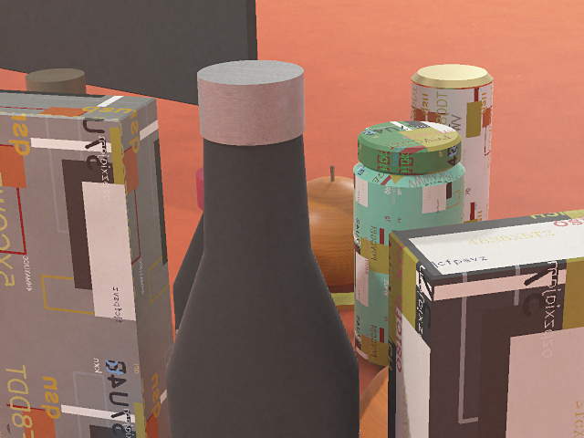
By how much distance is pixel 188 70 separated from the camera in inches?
24.48

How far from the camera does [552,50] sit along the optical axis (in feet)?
4.560

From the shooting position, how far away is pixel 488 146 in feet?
2.380

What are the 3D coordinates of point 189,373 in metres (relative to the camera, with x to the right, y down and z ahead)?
(-0.030, 0.045, 0.325)

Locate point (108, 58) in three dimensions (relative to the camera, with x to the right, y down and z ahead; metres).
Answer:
(-0.109, -0.095, 0.660)

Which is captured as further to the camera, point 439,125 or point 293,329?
point 439,125

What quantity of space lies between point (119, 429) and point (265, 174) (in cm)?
26.9

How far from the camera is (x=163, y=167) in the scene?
98.5 cm

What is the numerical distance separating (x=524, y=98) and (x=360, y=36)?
14.87 inches

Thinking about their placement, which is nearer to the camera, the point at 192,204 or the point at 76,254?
the point at 76,254

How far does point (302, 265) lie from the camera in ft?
1.055

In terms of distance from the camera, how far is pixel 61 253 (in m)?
0.513

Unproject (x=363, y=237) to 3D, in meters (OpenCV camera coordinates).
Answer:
(0.039, 0.010, 0.601)

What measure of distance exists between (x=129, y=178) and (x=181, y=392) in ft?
0.608

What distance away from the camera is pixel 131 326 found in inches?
20.29

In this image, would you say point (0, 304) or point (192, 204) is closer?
point (0, 304)

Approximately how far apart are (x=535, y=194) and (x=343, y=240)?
10.13 inches

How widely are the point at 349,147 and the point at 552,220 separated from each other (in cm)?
69.3

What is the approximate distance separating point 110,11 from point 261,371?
0.382m

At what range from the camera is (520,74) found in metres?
1.277

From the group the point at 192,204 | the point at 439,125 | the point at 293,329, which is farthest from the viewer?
the point at 192,204

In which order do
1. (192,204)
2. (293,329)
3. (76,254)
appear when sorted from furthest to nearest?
(192,204), (76,254), (293,329)

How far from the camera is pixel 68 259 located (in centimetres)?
51.3
